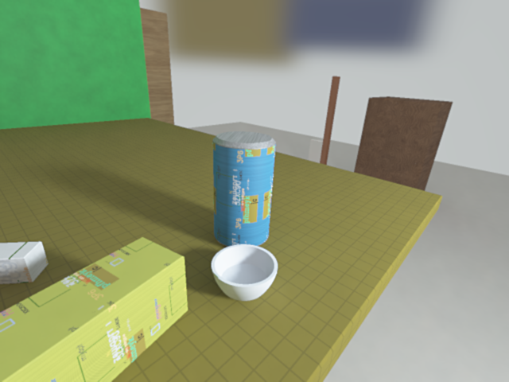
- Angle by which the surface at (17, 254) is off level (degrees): 1°
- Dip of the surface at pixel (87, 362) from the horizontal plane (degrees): 90°
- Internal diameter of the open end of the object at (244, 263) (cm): 5.4 cm
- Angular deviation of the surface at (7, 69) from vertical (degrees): 0°
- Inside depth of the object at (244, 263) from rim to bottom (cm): 1.8 cm
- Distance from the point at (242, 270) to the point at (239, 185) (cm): 8.4 cm
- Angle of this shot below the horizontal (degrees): 23°
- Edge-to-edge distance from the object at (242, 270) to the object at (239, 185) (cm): 2.0 cm
